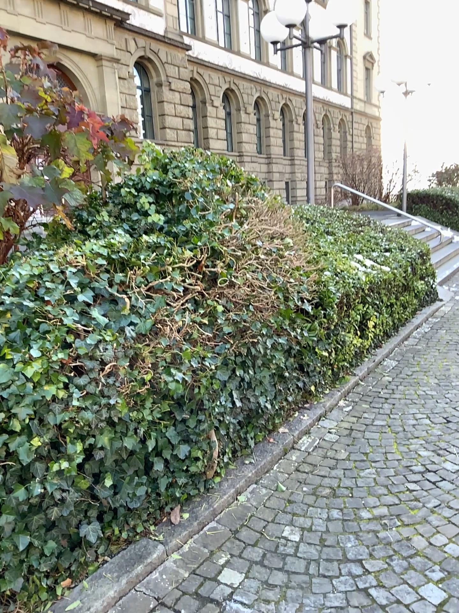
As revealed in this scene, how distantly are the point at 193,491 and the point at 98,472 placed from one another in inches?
25.4

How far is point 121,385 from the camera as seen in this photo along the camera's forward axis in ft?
7.45

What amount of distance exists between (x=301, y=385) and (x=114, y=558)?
197cm

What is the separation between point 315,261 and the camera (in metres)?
4.35

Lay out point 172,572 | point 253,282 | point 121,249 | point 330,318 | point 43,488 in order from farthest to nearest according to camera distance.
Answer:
point 330,318 → point 253,282 → point 121,249 → point 172,572 → point 43,488

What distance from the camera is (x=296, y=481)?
9.59ft

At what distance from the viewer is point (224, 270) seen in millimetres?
3062

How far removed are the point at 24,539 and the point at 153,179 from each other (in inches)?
83.3

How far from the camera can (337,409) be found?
389cm

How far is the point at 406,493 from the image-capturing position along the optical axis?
2.71m

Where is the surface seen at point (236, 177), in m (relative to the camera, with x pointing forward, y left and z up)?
(4.12, -0.07, 0.99)

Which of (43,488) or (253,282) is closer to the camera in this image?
(43,488)

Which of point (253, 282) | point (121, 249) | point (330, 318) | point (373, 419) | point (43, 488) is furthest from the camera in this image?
point (330, 318)

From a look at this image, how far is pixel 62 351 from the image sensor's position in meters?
2.00

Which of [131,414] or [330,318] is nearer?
[131,414]

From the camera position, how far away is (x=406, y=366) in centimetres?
460

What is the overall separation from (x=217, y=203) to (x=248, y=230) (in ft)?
0.95

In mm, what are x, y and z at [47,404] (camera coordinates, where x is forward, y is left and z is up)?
(1969, 701, -407)

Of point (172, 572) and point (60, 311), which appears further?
point (172, 572)

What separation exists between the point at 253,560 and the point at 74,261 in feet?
5.22

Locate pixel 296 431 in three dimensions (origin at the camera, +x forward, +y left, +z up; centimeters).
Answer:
(355, -48, -92)

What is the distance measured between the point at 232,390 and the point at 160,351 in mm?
759

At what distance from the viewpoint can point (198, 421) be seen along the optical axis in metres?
2.80
